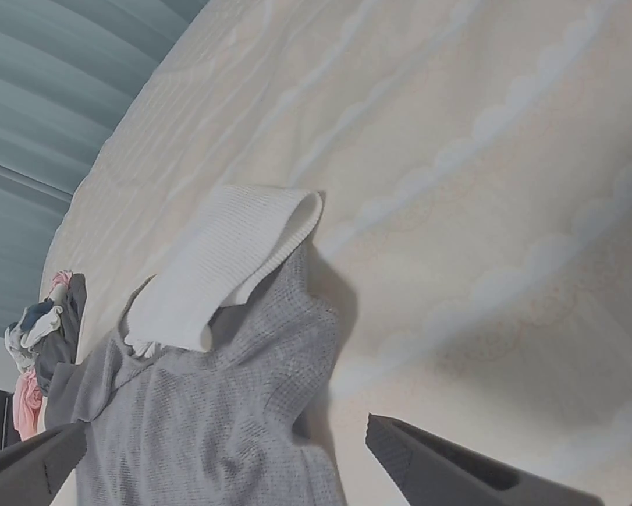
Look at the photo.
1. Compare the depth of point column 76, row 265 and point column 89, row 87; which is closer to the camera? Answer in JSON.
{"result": "point column 76, row 265"}
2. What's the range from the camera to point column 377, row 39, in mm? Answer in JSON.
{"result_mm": 224}
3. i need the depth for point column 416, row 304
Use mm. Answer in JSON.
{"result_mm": 158}
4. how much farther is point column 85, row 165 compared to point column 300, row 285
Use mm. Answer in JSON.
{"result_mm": 978}
